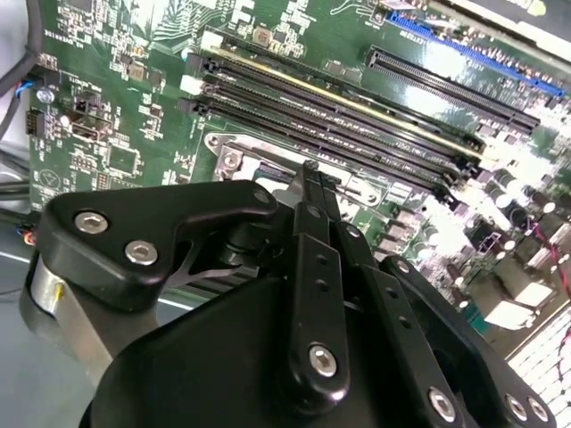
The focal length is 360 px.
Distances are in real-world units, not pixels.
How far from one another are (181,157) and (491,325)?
0.23 metres

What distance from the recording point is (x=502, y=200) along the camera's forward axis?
19.3 centimetres

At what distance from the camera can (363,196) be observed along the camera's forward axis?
201 mm

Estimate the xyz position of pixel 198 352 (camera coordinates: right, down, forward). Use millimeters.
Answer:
(-15, 24, 61)

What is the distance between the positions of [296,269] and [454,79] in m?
0.14

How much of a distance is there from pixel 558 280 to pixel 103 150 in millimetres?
268

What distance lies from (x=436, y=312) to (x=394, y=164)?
10.8 cm

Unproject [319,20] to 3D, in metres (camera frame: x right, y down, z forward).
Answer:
(0.016, -0.087, 0.158)

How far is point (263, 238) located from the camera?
108mm

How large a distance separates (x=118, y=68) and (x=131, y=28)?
0.02m

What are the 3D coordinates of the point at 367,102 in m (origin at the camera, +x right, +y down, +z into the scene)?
(0.041, -0.054, 0.174)

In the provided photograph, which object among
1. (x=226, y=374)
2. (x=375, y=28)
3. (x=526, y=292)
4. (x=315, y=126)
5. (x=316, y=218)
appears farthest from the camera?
(x=526, y=292)

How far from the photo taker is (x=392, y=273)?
113mm

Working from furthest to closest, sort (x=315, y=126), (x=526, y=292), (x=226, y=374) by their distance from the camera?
1. (x=526, y=292)
2. (x=315, y=126)
3. (x=226, y=374)

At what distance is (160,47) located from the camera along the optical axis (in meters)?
0.17

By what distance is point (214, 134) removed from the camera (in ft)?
0.61

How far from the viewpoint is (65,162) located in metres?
0.20

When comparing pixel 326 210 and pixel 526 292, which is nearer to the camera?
pixel 326 210

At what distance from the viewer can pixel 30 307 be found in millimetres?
78

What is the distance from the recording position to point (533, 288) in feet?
0.65

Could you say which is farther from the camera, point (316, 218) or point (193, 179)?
point (193, 179)

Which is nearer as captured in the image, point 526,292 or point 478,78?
point 478,78

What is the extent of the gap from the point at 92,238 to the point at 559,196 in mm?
234
